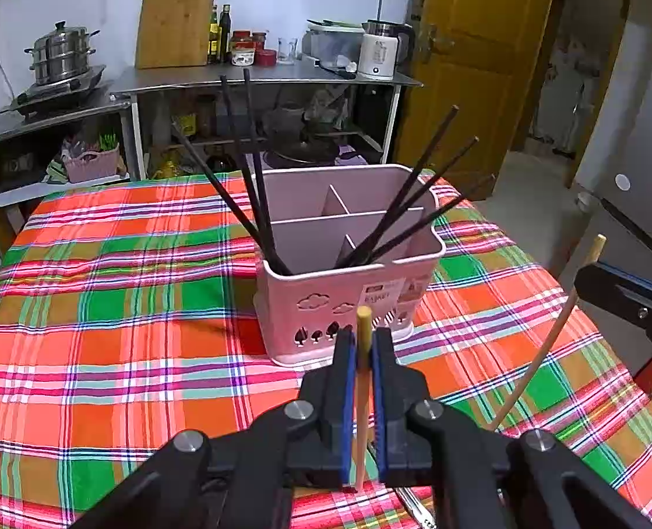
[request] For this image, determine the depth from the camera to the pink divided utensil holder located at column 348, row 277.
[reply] around 26.0 centimeters
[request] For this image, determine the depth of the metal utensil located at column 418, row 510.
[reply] around 21.4 centimeters
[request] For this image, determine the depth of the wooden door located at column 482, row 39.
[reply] around 134.2 centimeters
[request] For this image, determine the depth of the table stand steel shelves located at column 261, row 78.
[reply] around 111.2 centimeters
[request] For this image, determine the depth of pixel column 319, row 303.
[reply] around 27.4 centimeters
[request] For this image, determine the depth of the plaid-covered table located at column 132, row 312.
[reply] around 32.5 centimeters
